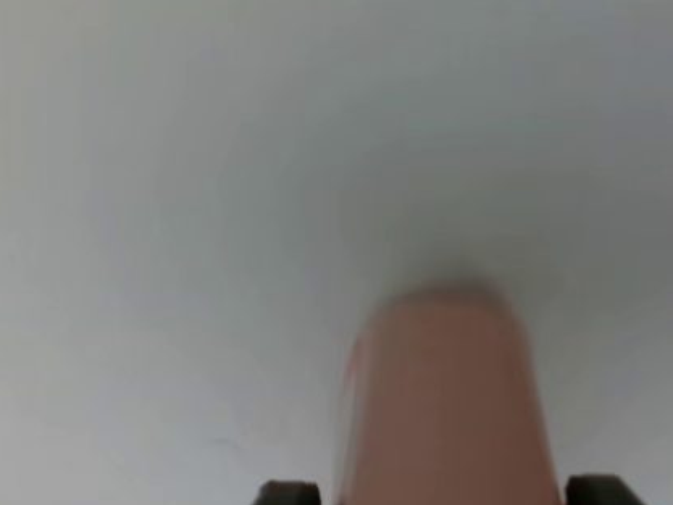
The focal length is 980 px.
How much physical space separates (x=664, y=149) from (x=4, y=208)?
0.105m

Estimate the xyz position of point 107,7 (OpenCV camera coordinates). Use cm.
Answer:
(-3.4, -3.7, 15.1)

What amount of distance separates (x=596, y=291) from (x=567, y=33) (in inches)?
1.65

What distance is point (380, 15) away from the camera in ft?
0.485

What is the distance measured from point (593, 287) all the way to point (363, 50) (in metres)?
0.053

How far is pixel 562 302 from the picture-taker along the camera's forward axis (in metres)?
0.159

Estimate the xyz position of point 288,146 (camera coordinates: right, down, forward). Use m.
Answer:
(-0.008, -0.017, 0.155)

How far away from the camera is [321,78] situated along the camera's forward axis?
0.151 metres

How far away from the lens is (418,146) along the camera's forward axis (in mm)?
153

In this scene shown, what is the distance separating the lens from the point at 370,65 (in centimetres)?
15.0

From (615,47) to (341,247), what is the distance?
53mm

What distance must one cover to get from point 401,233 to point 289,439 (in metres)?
0.042

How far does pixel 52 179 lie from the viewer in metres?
0.159

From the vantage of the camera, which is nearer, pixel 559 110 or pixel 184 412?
pixel 559 110

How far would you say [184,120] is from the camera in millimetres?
155

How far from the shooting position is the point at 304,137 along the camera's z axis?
154mm

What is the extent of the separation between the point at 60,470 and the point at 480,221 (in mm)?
85

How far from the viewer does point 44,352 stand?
169 millimetres

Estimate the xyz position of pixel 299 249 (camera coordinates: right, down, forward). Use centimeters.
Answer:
(-0.6, -0.1, 16.0)

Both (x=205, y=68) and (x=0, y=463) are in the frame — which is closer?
(x=205, y=68)
